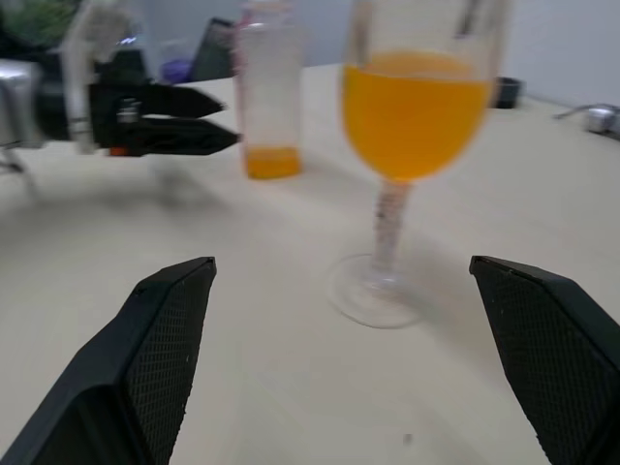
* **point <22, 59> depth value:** 26.0cm
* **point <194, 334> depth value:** 8.5cm
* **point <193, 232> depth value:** 29.3cm
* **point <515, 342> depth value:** 8.2cm
